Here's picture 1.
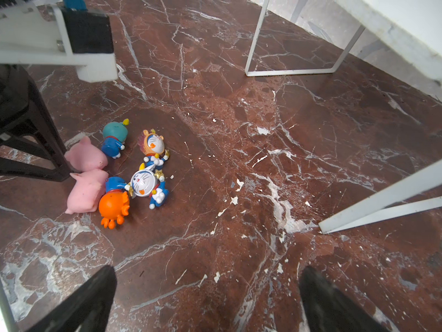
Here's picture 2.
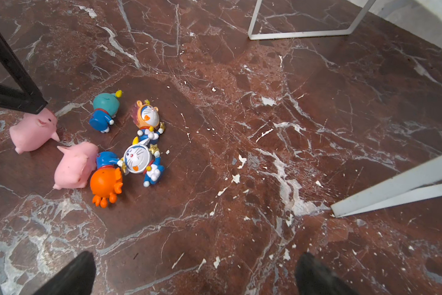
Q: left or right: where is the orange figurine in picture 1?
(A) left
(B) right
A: A
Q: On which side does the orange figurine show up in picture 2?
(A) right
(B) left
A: B
